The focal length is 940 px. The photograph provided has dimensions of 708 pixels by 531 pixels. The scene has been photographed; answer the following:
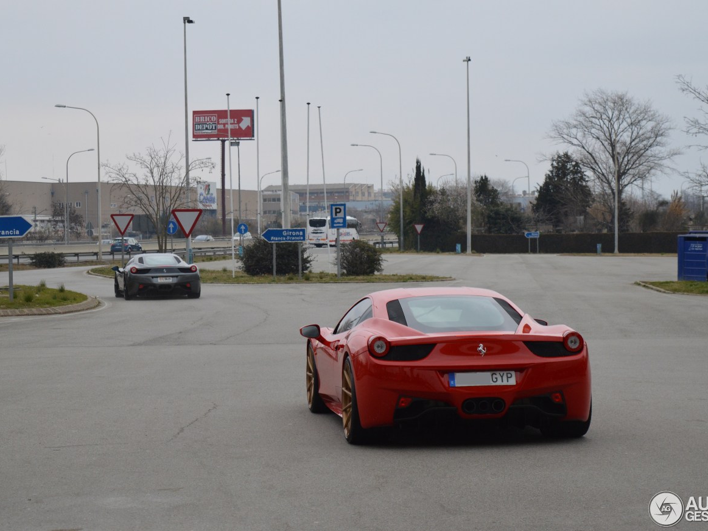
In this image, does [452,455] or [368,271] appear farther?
[368,271]

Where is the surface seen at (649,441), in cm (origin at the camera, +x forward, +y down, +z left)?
(731, 137, -229)

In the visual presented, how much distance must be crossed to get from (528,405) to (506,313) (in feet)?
3.20

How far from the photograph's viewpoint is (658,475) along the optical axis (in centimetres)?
616

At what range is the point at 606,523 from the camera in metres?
5.08

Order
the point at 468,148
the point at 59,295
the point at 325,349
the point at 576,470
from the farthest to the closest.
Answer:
the point at 468,148, the point at 59,295, the point at 325,349, the point at 576,470

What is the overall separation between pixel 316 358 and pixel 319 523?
12.3 feet

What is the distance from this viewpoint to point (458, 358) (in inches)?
271

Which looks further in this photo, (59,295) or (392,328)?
(59,295)

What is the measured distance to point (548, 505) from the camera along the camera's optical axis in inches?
215

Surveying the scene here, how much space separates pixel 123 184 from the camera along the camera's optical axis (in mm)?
56706

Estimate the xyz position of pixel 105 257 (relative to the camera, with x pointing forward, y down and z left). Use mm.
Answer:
(74393, -601, 19646)

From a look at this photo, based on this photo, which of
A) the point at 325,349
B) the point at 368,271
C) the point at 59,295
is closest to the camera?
the point at 325,349

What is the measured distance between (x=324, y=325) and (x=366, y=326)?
444 inches

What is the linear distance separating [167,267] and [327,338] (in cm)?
1851

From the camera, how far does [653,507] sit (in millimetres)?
5353

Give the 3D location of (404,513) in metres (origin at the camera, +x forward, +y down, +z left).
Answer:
(5.32, 1.40, -0.29)

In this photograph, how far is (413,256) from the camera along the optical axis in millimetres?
71651

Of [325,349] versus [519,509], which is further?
[325,349]

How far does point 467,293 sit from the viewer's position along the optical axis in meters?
8.06

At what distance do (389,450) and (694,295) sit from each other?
22449 millimetres

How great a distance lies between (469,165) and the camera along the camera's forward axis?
229 feet

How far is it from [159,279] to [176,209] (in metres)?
6.93
